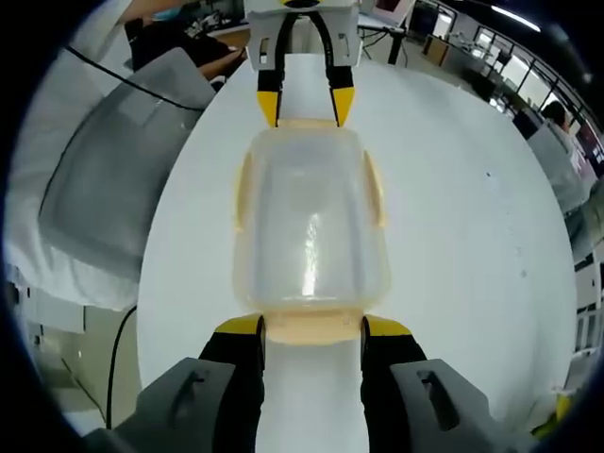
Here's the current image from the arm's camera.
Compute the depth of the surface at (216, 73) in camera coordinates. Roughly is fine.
56 cm
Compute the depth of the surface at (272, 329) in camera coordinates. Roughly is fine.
11 cm
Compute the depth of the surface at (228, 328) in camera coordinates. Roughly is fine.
8 cm
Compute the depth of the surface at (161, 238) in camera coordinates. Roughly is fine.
21 cm
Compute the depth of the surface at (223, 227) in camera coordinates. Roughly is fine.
22 cm
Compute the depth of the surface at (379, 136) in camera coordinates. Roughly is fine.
29 cm
